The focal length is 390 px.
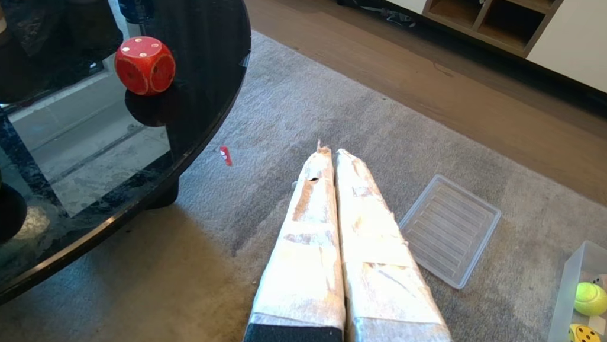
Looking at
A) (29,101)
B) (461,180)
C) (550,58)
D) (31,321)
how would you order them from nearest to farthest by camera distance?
(29,101) < (31,321) < (461,180) < (550,58)

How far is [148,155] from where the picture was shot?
15.17 inches

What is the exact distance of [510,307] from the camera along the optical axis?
2.607 ft

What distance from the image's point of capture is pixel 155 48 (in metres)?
0.41

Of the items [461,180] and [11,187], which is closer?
[11,187]

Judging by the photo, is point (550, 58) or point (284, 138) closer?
point (284, 138)

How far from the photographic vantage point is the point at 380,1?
1.58 meters

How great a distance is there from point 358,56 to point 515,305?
3.069 ft

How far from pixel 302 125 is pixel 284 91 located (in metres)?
0.16

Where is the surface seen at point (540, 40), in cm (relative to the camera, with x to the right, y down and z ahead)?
(74.0, -40.6, 120.8)

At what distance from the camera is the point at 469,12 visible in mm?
1365

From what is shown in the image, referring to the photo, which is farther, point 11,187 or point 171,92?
point 171,92

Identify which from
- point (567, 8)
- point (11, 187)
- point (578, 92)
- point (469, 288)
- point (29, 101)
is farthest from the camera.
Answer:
point (578, 92)

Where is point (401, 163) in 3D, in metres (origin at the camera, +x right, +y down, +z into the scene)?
(0.263, -0.018, 1.034)

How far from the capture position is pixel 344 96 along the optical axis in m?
1.20

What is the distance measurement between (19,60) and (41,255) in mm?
293

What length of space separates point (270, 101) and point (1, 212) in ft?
2.85

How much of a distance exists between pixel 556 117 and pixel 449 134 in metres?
0.44

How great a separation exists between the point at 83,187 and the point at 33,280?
9.1cm

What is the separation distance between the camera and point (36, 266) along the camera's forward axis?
0.971ft

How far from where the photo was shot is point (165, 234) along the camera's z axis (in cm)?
81.0

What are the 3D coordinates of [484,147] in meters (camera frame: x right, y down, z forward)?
(0.525, -0.068, 1.118)

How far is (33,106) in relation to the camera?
41.3 centimetres
